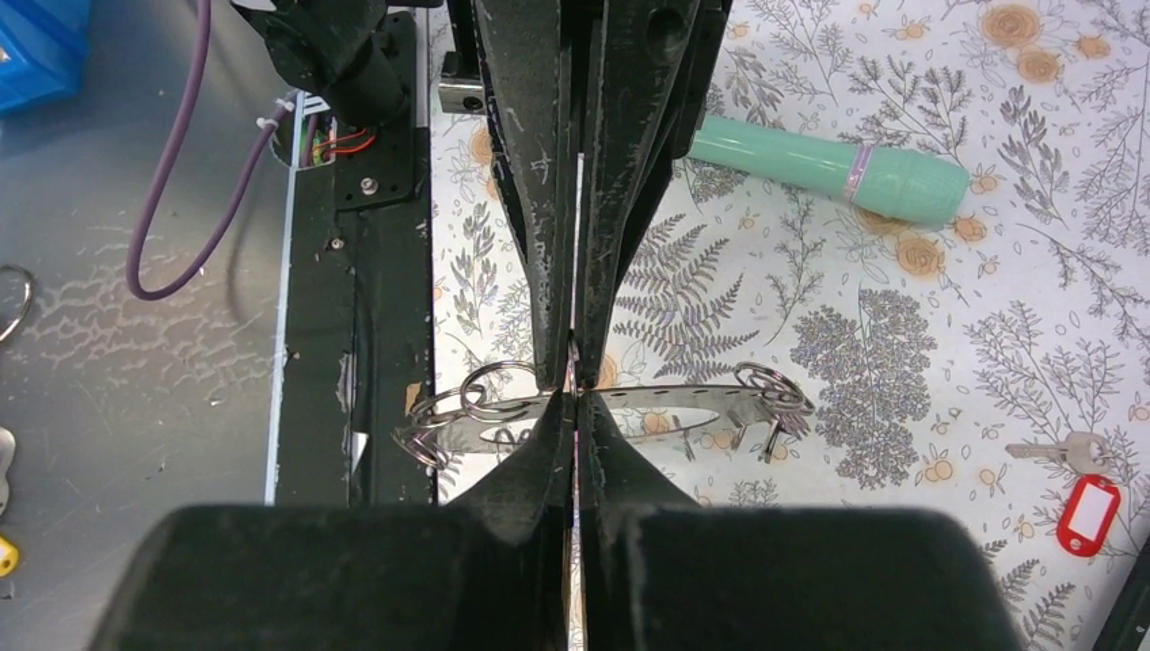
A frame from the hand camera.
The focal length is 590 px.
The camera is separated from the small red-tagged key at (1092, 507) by 33.4 centimeters.
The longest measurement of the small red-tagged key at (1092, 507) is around 4.8 centimeters.
